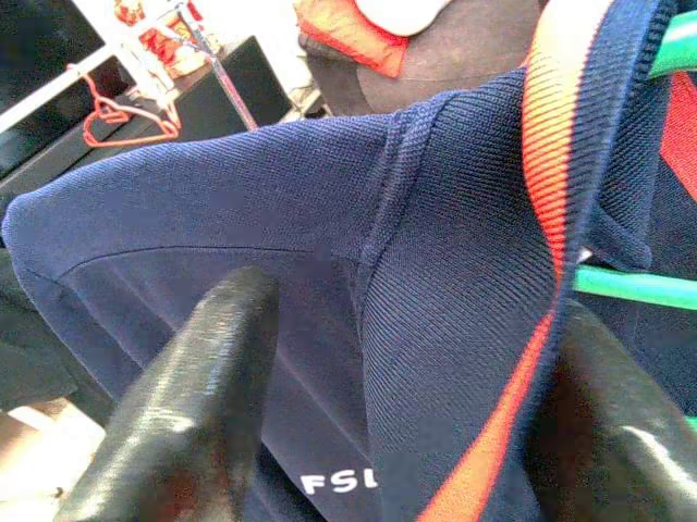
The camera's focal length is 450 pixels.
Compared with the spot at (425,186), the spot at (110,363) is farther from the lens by 9.8 cm.
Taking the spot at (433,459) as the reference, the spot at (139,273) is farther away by 4.8 cm.
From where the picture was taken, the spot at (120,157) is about 11.6 cm away.
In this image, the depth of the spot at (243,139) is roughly 9.7 cm.
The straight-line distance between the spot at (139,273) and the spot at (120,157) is 3.6 cm.
